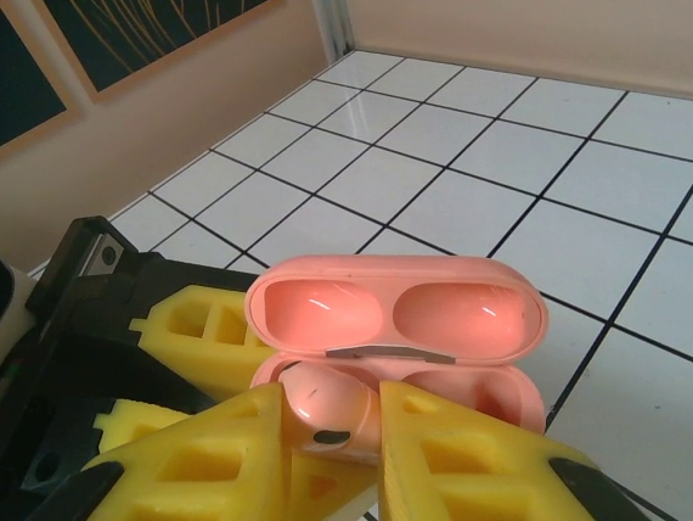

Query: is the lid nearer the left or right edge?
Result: Right
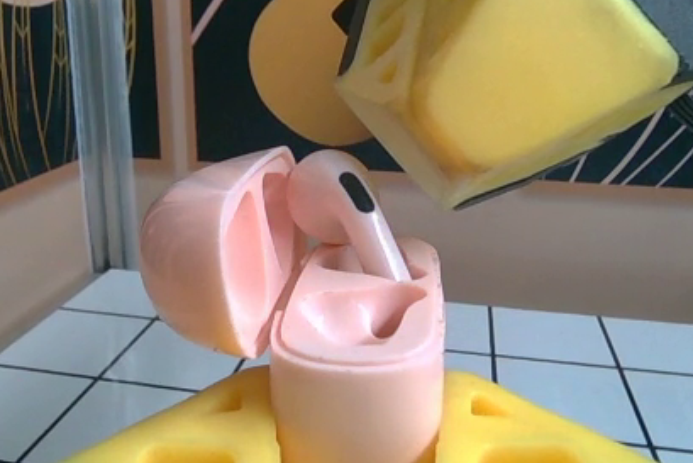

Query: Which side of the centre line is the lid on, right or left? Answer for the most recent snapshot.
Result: Left
